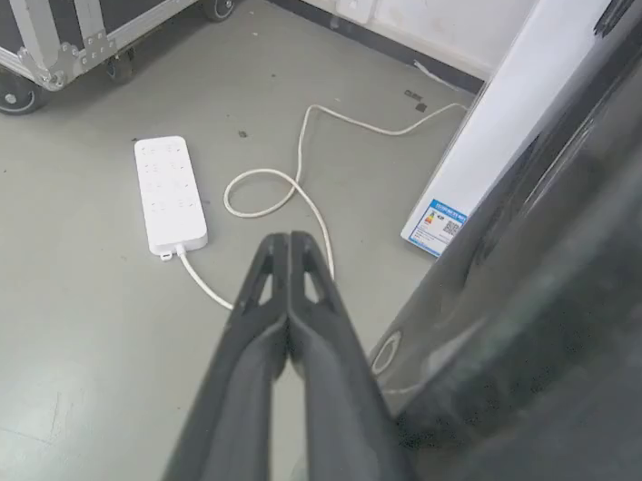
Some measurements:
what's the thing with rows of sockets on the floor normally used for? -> It's used to plug several electrical devices into one power supply.
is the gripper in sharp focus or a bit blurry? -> The gripper looks a bit blurry, especially toward the bottom of the frame.
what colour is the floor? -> Grey, slightly greenish
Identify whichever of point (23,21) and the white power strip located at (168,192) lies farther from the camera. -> The white power strip located at (168,192)
